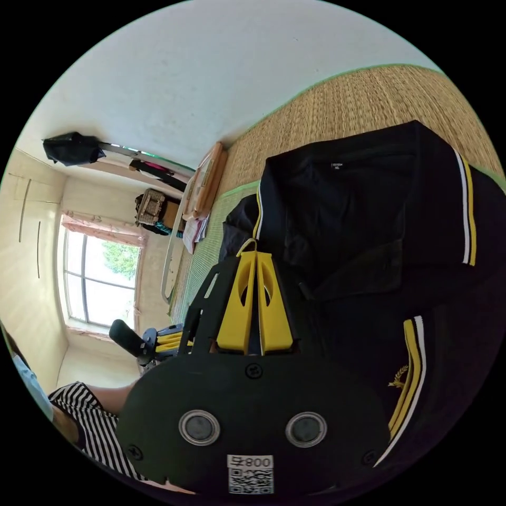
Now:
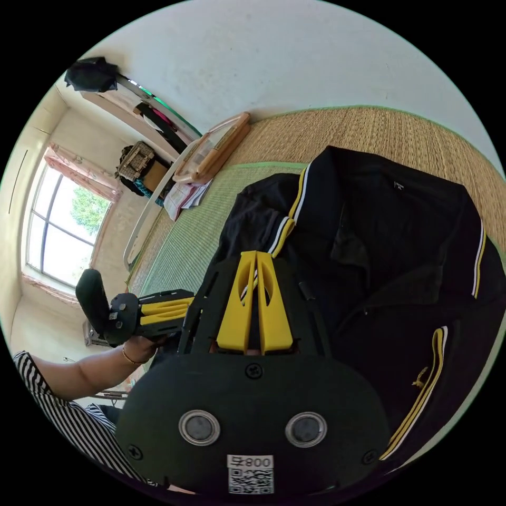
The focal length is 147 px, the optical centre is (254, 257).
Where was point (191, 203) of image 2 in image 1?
[199, 237]
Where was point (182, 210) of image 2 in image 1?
[195, 243]
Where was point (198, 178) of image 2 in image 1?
[199, 214]
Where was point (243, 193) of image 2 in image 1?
[226, 221]
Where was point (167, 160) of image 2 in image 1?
[178, 198]
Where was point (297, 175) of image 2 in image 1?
[255, 195]
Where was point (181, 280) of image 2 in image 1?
hidden
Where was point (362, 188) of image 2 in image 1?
[301, 187]
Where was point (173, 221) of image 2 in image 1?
[191, 254]
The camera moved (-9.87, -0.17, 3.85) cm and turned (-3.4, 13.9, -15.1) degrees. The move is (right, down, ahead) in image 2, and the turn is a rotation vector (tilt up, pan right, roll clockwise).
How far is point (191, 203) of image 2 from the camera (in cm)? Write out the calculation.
In image 1: (199, 237)
Lens distortion: too large to triangulate
Estimated depth ≈ 45.7 cm
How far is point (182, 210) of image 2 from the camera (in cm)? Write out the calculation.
In image 1: (195, 243)
Lens distortion: too large to triangulate
Estimated depth ≈ 51.3 cm
